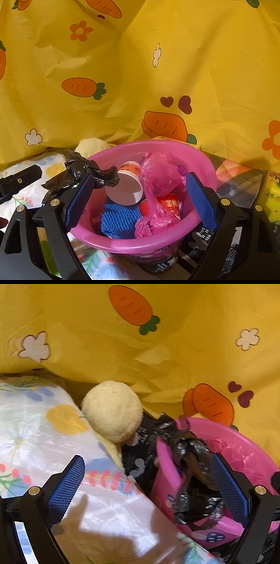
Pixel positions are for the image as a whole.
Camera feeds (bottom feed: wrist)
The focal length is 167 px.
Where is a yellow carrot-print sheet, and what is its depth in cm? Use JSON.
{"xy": [149, 306], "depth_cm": 36.7}
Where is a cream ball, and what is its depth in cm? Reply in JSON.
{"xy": [112, 409], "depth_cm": 33.0}
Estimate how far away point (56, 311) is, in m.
0.228
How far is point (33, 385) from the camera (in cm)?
28.2
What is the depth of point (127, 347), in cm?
43.2
